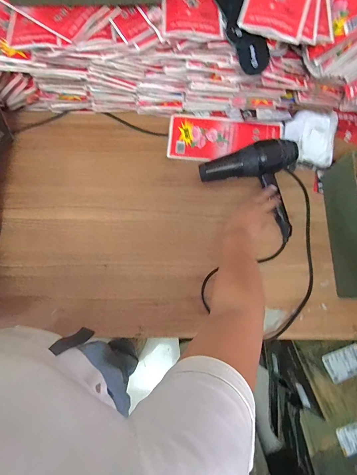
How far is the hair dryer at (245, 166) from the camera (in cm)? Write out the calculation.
Opposite edges: (284, 139), (284, 241)
Actual size ~ 25.5 cm
Size in the image = 241 - 139 = 102 px
Focal length ~ 270 px
Depth = focal length * actual size / size in the image = 270 * 25.5 / 102 = 67.5 cm
